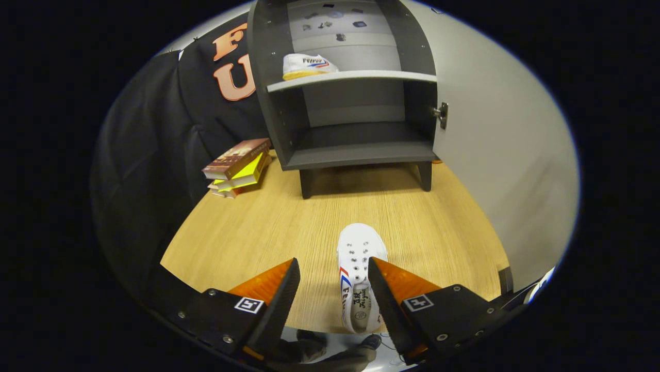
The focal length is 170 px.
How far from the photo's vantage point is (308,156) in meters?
0.18

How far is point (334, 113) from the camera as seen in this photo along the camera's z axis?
25.6cm

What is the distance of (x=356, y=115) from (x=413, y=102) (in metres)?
0.10

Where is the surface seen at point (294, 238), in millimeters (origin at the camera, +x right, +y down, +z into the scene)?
(-41, 53, 162)

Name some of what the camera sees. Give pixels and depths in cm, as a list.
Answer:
- yellowish sole (297, 75): 11.8 cm

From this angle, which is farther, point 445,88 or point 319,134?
point 319,134

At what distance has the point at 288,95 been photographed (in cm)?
17.3

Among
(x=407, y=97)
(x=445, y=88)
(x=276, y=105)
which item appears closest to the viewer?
(x=445, y=88)

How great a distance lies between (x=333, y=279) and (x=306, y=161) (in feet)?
0.43

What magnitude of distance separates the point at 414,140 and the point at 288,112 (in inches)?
6.21

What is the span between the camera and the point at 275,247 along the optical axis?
155mm

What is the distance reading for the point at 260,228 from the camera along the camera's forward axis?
17.7cm

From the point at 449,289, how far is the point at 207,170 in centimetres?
32.4

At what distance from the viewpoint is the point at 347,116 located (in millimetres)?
258

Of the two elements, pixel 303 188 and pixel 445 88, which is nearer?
pixel 445 88

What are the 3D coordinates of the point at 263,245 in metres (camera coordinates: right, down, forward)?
(-0.075, 0.063, 0.158)

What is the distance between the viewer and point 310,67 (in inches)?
4.67

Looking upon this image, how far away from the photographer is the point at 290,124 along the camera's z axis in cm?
18.2
